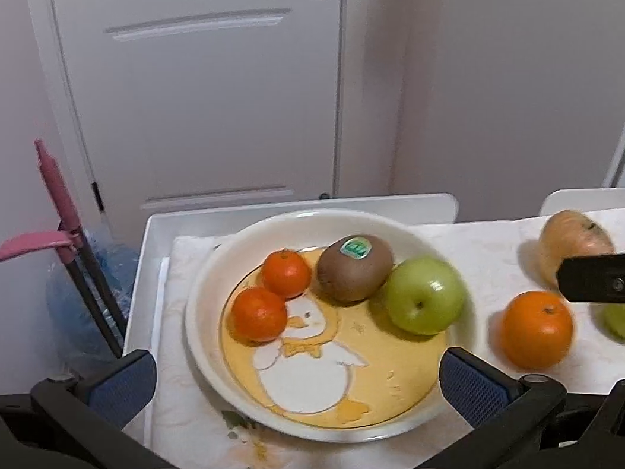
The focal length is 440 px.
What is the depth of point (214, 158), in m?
1.299
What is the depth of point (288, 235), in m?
0.360
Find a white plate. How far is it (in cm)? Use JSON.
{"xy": [298, 230], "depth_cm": 36.2}
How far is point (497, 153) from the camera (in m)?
0.781
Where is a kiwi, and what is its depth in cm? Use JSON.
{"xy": [355, 265], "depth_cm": 30.9}
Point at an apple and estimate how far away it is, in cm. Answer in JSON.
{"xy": [424, 295], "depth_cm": 28.0}
